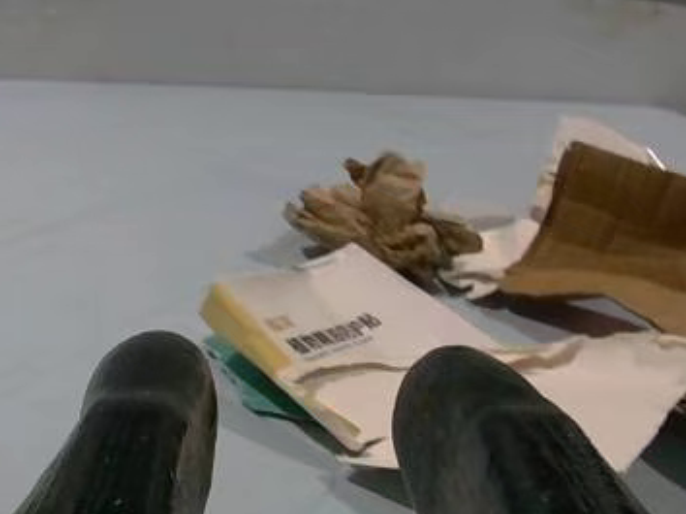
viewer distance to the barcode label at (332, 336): 29.1 centimeters.
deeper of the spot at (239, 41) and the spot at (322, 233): The spot at (239, 41).
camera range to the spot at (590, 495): 6.9 centimeters.
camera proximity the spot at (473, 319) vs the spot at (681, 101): The spot at (473, 319).
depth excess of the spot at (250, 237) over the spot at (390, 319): 10.3 centimeters.
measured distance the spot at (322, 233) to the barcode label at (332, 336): 9.9 centimeters.
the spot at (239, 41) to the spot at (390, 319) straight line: 63.1 centimeters.
